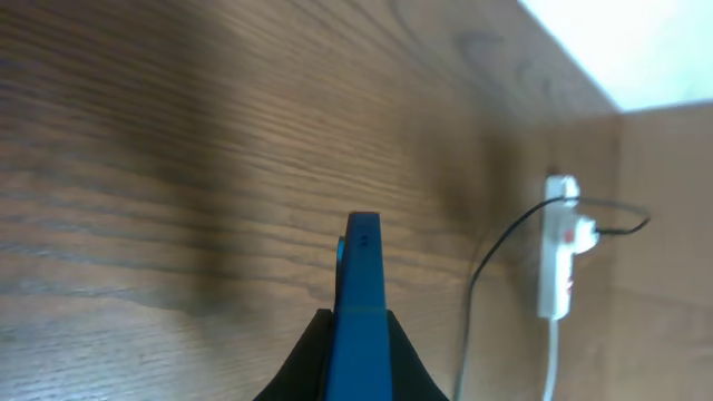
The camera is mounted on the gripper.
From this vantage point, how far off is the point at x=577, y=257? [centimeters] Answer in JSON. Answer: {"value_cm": 65.2}
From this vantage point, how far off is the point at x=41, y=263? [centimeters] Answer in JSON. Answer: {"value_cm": 15.7}
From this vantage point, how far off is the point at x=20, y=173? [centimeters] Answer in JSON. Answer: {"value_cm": 15.2}
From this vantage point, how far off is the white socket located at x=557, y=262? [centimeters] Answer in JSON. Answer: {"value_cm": 51.4}
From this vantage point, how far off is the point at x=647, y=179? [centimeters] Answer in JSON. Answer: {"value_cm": 77.3}
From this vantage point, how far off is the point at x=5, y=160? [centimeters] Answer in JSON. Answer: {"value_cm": 14.9}
